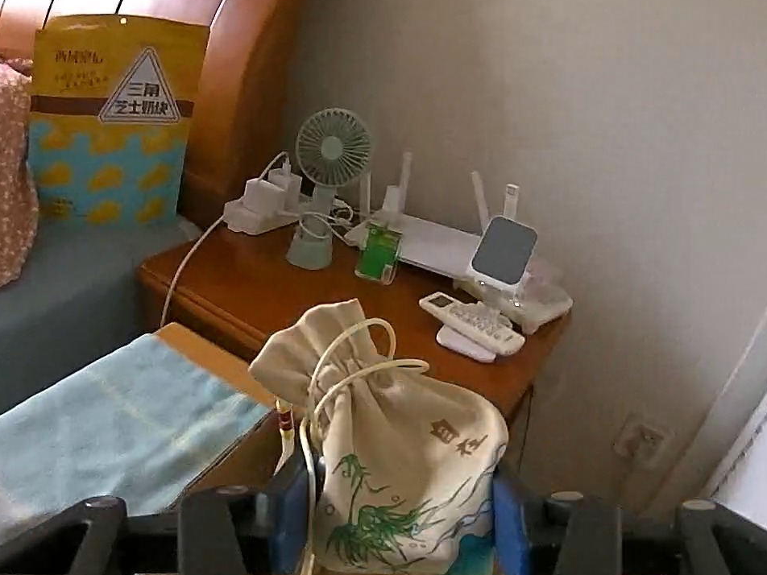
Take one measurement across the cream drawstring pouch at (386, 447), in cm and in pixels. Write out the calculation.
Actual size ~ 4.1 cm
Endpoints: (324, 468), (497, 410)
Apparent size = sqrt((497 - 324)**2 + (468 - 410)**2) = 182 px
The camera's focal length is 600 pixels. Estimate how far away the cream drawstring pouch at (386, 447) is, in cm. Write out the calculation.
Depth = focal length * actual size / apparent size = 600 * 4.1 / 182 = 13.5 cm
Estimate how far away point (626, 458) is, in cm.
95.3
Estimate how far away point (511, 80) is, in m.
0.82
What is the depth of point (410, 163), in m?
0.93
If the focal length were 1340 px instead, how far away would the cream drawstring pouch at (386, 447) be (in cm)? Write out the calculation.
Depth = focal length * actual size / apparent size = 1340 * 4.1 / 182 = 30.2 cm
